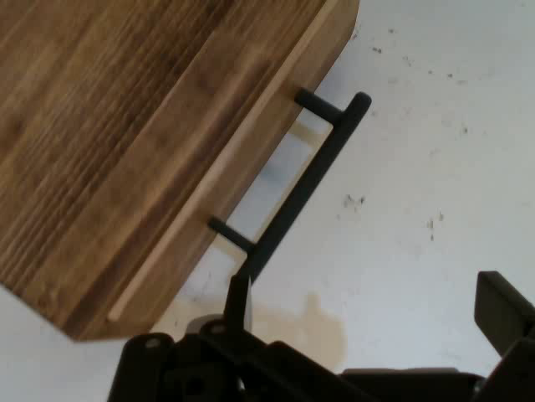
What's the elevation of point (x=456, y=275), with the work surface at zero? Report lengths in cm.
roughly 0.0cm

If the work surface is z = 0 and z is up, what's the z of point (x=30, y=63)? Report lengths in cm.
roughly 14.1cm

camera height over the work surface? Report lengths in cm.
roughly 45.2cm

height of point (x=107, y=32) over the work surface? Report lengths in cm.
roughly 14.1cm

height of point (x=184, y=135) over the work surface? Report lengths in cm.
roughly 13.9cm

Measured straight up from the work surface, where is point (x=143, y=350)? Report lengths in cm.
roughly 33.1cm

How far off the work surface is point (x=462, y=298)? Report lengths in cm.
roughly 0.0cm

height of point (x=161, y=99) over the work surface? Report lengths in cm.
roughly 14.0cm

